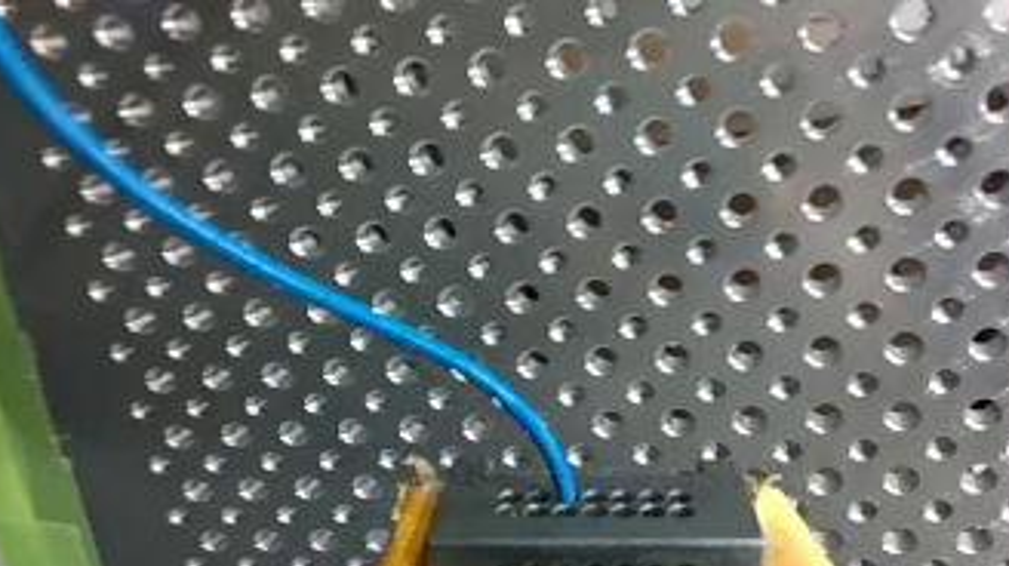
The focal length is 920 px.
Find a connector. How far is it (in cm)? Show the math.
Position in the image: (601, 561)
Edge pixels: (429, 539), (761, 539)
Span in the image = 761 - 429 = 332 px
Real span ~ 4.0 cm
Depth = focal length * real span / span in the image = 920 * 4.0 / 332 = 11.1 cm
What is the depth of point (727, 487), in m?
0.124
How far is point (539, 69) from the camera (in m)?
0.229
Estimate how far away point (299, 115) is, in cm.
24.5
